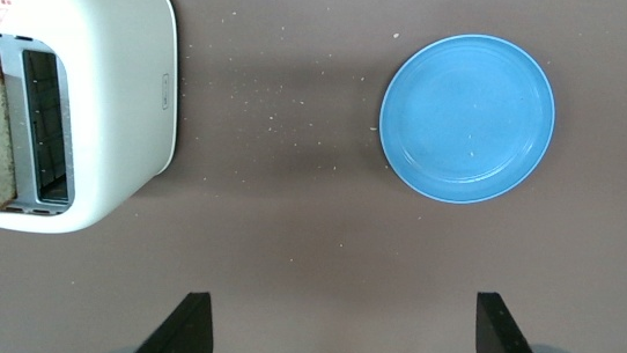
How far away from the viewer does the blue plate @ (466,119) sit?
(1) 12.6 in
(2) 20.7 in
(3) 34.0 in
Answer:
(2)
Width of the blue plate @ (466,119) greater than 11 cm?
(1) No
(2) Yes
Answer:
(2)
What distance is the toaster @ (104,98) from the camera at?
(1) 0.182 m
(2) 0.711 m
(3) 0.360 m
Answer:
(3)
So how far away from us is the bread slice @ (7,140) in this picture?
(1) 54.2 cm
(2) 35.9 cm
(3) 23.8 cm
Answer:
(2)
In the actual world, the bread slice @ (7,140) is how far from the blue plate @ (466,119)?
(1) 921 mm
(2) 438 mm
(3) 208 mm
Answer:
(2)
